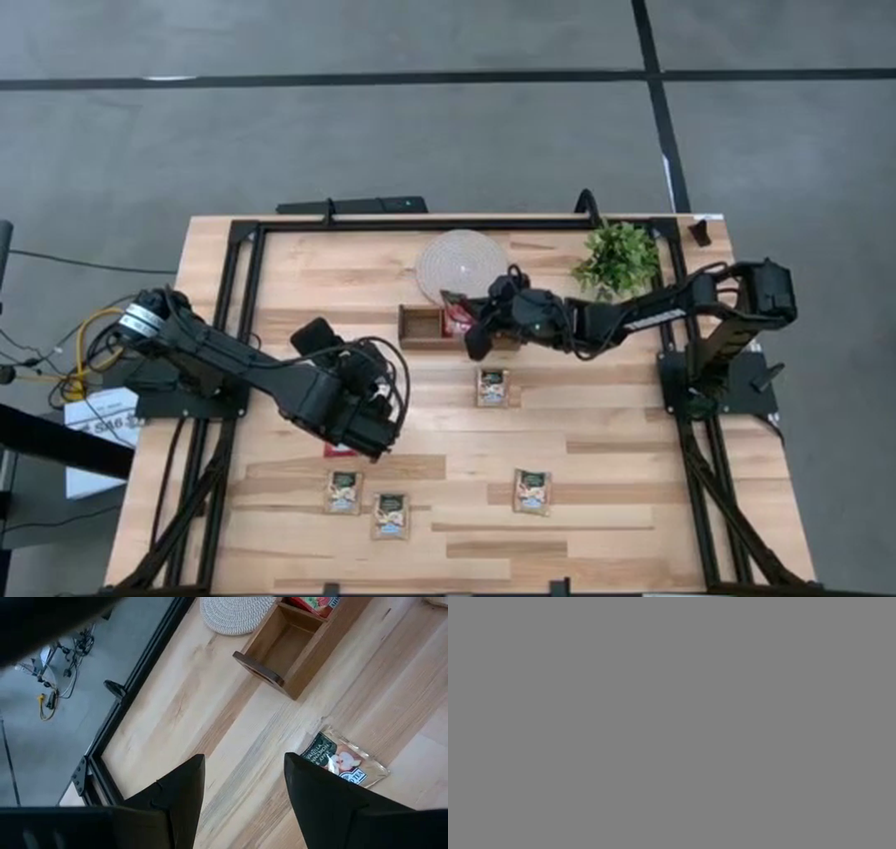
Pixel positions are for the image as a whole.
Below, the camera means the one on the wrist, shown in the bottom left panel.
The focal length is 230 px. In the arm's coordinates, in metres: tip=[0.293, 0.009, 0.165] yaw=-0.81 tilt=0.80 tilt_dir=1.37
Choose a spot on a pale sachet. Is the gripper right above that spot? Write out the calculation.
Pale sachet: pixel (339, 761)
Where the gripper would land: (314, 779)
Gap right in the image ≈ 0.029 m
Gap up in the image ≈ 0.018 m
Image right, in the arm's axes = (cos(yaw), sin(yaw)) = (cos(-0.81), sin(-0.81)) = (0.689, -0.724)
Image up, in the arm's axes = (-sin(yaw), cos(yaw)) = (0.724, 0.689)
Move = gap right × image right + gap up × image up = 0.029 × (0.689, -0.724) + 0.018 × (0.724, 0.689) = (0.033, -0.009) m
Goal = tip + move = (0.293, 0.009) + (0.033, -0.009) = (0.326, 0.000) m
Length of the move = √(0.033² + (-0.009)²) = 0.034 m
Lined up (within 0.02 m)? 0.034 ≥ 0.02, so no
